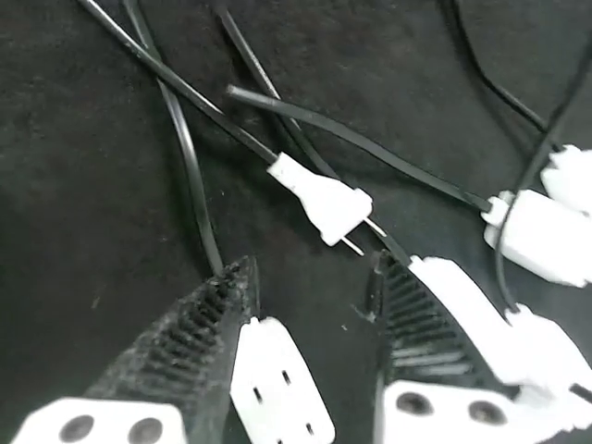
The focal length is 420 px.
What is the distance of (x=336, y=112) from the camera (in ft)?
0.588

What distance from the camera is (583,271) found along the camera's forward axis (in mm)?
191

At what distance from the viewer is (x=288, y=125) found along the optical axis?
17.2cm

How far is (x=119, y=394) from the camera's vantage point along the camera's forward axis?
0.268ft

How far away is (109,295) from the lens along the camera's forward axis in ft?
0.502

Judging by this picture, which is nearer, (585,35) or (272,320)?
(272,320)

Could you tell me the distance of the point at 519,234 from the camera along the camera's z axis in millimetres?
197

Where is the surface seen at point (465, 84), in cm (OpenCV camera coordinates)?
(8.3, -6.2, 20.0)

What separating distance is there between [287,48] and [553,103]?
0.145 metres

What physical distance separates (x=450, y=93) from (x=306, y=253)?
102 millimetres

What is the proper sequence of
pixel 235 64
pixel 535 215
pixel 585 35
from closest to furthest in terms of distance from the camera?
pixel 235 64
pixel 535 215
pixel 585 35

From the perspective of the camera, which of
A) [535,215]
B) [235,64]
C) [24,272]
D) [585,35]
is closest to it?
[24,272]

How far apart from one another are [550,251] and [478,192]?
1.60 inches

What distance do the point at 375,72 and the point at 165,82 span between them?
0.292 ft

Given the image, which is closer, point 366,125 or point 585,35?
point 366,125

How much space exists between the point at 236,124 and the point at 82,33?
0.061 metres

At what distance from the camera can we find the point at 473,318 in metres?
0.176

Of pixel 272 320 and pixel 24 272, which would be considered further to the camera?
pixel 272 320

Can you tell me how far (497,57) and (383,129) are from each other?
0.073 m

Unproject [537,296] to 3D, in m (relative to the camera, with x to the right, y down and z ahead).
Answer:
(0.127, 0.042, 0.217)

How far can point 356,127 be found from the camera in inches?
7.18

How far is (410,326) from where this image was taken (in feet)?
0.320

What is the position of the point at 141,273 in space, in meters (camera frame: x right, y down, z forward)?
(-0.055, 0.021, 0.156)
